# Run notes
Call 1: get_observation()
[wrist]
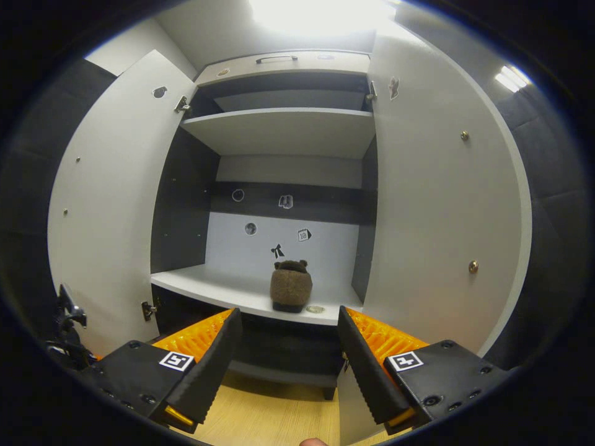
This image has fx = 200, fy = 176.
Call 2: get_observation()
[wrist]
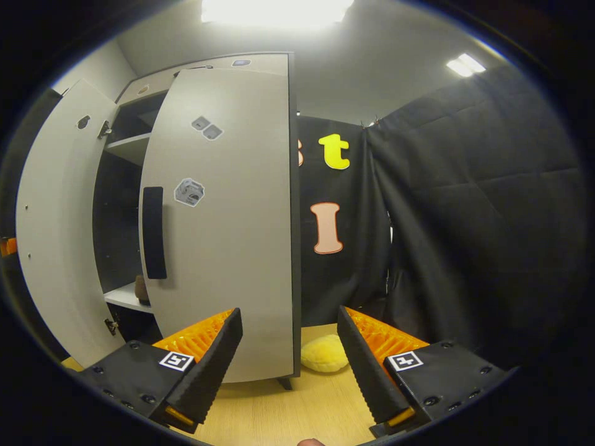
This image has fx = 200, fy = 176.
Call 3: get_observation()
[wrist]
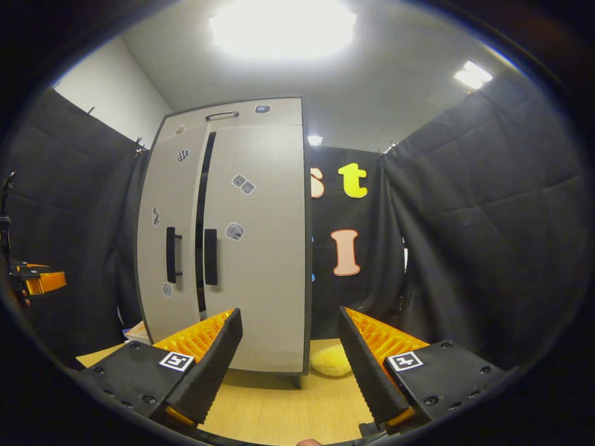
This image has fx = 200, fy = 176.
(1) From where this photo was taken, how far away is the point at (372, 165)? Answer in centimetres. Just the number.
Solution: 130.5
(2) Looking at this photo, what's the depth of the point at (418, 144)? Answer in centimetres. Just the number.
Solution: 91.6
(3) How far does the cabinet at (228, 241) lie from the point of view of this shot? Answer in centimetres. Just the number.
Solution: 41.5
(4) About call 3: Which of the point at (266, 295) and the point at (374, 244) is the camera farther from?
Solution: point at (374, 244)
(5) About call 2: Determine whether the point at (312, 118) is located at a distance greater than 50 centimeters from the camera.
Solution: Yes.
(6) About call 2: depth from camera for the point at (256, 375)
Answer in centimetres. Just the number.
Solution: 30.8
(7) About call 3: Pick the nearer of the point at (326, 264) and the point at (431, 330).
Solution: point at (431, 330)
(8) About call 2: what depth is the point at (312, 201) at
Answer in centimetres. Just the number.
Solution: 106.2
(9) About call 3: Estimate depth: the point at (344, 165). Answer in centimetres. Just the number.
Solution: 127.2
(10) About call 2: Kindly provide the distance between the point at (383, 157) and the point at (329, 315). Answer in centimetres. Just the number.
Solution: 111.0
